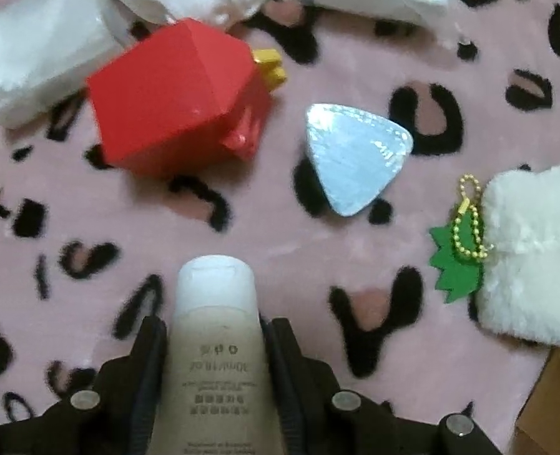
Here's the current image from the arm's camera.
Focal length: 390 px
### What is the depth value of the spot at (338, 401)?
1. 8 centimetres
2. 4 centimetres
1. 8 centimetres

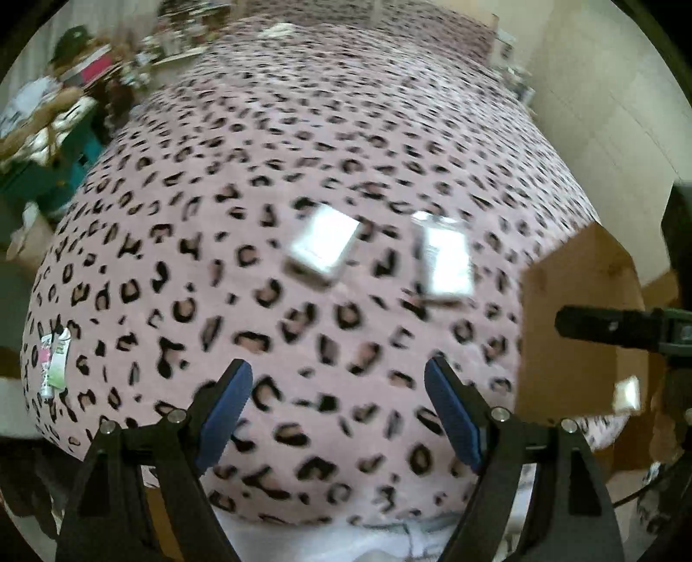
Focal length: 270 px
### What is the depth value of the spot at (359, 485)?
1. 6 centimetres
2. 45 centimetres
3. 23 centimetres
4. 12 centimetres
3. 23 centimetres

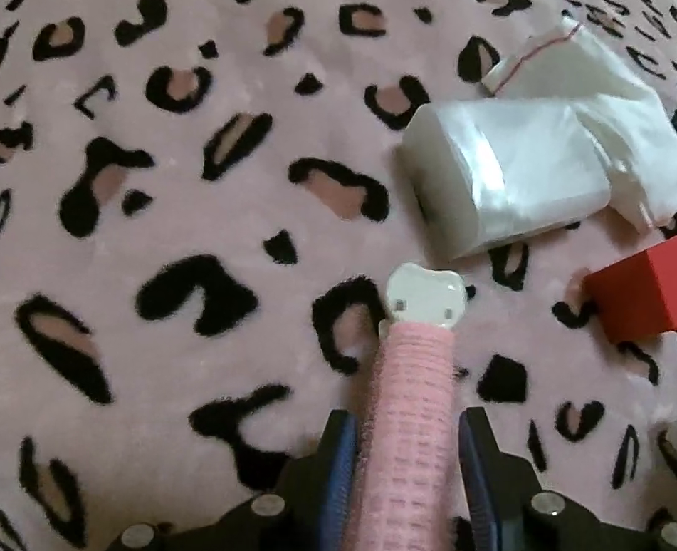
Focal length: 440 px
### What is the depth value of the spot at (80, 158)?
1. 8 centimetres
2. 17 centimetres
2. 17 centimetres

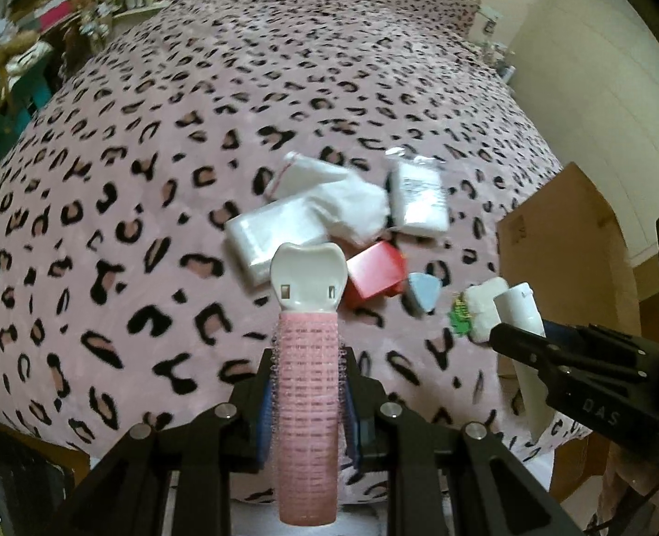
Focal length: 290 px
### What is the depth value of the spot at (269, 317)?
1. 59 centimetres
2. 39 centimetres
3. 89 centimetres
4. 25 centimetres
4. 25 centimetres

